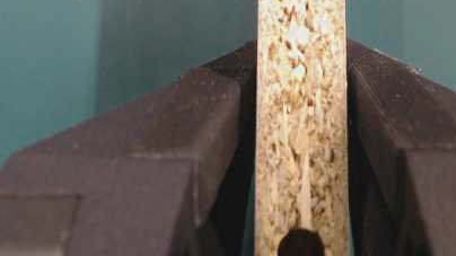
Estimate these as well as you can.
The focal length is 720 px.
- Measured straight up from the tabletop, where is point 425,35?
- 0 mm.
